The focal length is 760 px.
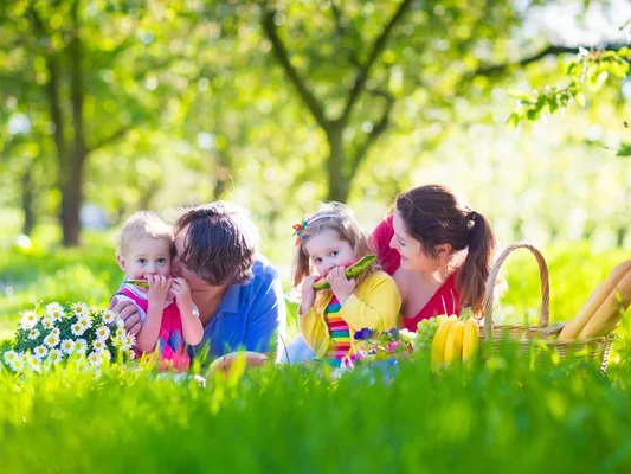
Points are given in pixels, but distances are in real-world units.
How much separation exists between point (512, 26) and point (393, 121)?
2.87 meters

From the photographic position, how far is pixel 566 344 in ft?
10.5

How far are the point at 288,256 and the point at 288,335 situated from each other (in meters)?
9.02

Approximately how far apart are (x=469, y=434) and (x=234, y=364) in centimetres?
102

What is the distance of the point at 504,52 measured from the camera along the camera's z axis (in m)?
14.4

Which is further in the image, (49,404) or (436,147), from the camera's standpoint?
(436,147)

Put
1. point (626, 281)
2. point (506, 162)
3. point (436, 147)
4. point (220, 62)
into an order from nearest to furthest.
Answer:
point (626, 281), point (220, 62), point (436, 147), point (506, 162)

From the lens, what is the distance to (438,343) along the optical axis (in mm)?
3207

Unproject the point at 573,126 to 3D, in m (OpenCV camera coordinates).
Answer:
(5.91, -2.53, 17.34)

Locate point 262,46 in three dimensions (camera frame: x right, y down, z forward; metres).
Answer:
(-0.97, -3.46, 13.86)

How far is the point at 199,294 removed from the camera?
442cm

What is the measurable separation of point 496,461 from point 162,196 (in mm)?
39301

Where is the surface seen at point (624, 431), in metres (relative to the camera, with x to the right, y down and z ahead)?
(0.80, 0.51, 1.97)

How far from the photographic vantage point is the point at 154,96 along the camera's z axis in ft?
58.8

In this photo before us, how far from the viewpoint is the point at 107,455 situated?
6.87 feet

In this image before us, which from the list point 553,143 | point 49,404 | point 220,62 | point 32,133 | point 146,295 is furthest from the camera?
point 553,143

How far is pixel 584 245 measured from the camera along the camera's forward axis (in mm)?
11726

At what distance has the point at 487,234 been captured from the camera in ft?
13.5

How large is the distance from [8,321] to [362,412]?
535cm

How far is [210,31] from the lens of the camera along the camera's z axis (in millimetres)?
12897

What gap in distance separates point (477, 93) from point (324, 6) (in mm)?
3622

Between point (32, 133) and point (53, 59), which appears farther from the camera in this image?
point (32, 133)

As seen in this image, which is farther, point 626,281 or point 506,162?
point 506,162
